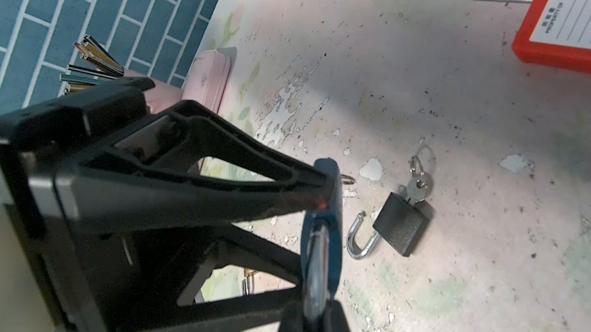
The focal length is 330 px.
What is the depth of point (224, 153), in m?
0.138
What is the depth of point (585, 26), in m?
0.166
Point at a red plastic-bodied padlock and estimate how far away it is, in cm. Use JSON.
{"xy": [580, 22], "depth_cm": 16.7}
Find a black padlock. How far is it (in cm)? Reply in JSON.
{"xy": [400, 223], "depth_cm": 22.2}
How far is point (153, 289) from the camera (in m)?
0.132
